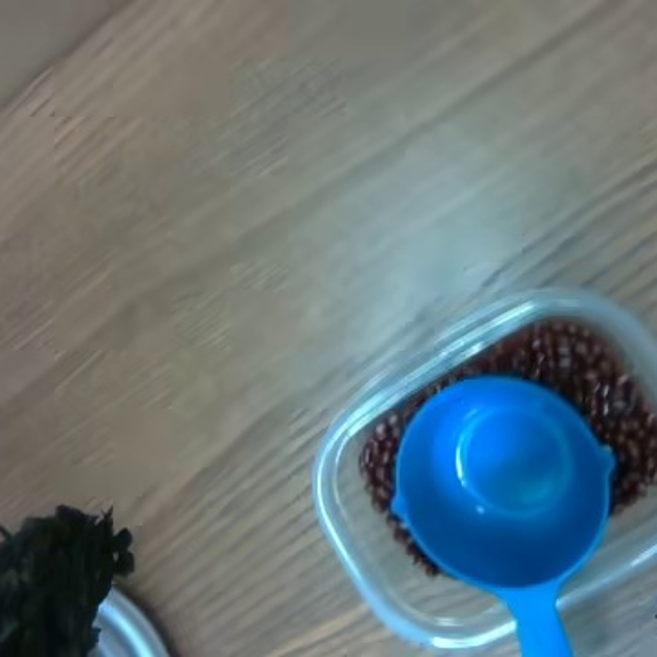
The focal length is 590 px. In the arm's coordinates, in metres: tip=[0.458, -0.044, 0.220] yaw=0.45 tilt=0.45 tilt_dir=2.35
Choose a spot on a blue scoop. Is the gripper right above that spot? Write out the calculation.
Blue scoop: at (504, 464)
Where the gripper would land: (459, 406)
Offset right in the image: about 0.019 m
Offset up in the image: about -0.029 m
Image right, in the arm's axes = (cos(yaw), sin(yaw)) = (cos(0.45), sin(0.45)) = (0.900, 0.435)
Image up, in the arm's axes = (-sin(yaw), cos(yaw)) = (-0.435, 0.900)
Move = offset right * image right + offset up * image up = 0.019 * (0.900, 0.435) + (-0.029) * (-0.435, 0.900) = (0.030, -0.018) m
New position = tip + move = (0.458, -0.044) + (0.030, -0.018) = (0.488, -0.062) m
Length of the move = sqrt(0.030^2 + (-0.018)^2) = 0.035 m
Lined up (within 0.02 m)? 0.035 >= 0.02, so no
